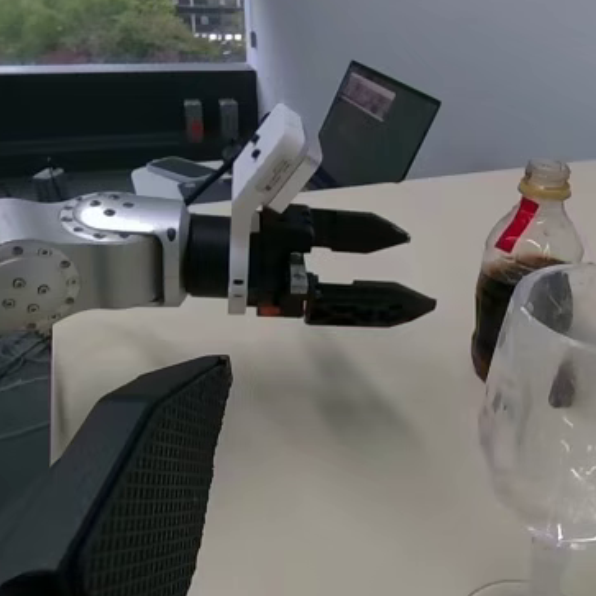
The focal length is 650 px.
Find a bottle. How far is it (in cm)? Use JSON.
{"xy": [532, 238], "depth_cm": 38.5}
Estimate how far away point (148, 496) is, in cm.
7.0
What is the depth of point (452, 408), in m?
0.41
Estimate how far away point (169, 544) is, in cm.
7.6
